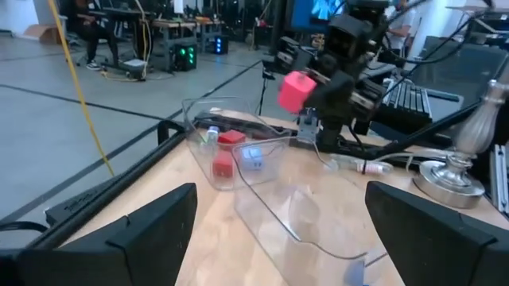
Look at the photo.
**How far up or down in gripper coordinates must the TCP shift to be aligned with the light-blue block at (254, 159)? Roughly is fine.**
Down 6 inches

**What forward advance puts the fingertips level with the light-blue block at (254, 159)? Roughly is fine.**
15 inches

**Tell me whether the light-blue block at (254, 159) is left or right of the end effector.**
Left

